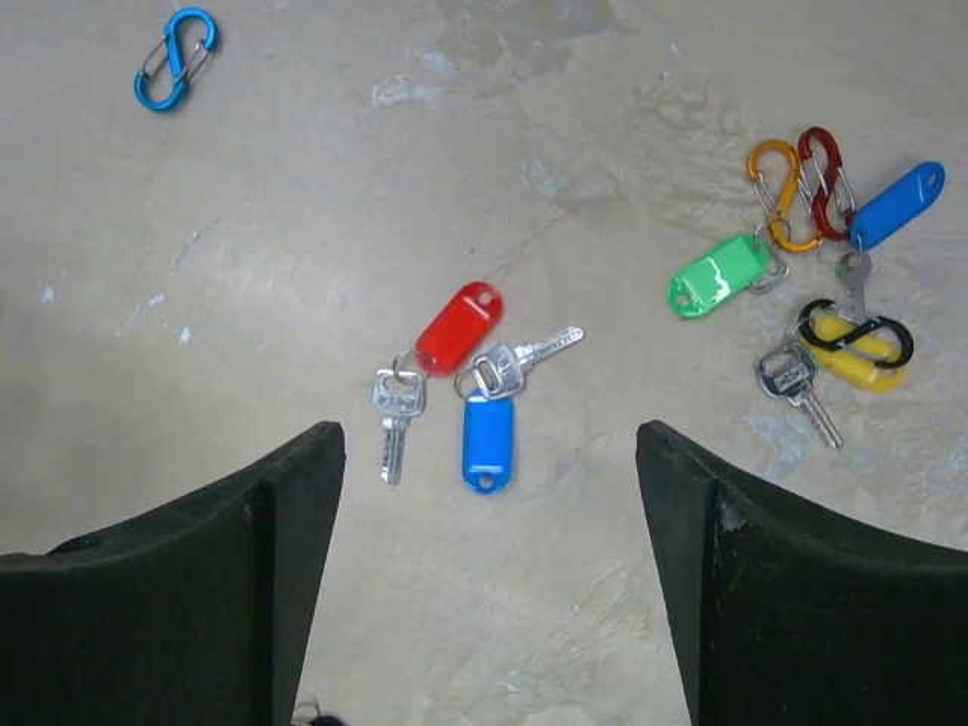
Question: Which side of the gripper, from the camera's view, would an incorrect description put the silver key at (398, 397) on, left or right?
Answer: right

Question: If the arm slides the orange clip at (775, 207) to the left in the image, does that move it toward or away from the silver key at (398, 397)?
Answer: toward

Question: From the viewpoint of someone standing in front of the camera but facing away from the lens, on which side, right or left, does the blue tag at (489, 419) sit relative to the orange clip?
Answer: left

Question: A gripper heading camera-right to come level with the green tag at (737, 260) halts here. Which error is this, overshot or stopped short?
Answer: stopped short

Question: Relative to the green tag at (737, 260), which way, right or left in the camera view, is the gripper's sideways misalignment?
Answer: left

